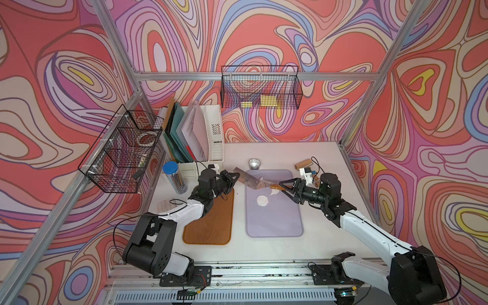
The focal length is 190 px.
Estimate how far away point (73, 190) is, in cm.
57.6
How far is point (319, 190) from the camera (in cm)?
67.2
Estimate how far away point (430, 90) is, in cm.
66.6
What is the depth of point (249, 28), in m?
0.784
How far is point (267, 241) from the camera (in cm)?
84.1
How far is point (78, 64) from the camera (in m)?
0.624
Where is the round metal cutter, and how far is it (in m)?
(254, 163), 1.113 m
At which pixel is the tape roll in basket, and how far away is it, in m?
(139, 138), 0.878 m
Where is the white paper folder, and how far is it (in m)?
(194, 131), 0.859 m
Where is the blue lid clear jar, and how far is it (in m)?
(176, 179), 0.893 m
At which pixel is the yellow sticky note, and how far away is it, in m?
(265, 100), 0.917 m
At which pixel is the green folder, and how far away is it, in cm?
(182, 155), 97.4 cm
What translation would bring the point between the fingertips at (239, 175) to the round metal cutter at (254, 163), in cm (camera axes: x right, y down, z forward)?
8.1, -5.4, 24.0
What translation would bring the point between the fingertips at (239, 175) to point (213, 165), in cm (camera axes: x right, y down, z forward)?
-11.5, -4.7, -2.3
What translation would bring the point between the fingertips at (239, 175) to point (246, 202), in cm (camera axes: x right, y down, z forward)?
3.5, 14.3, 8.3
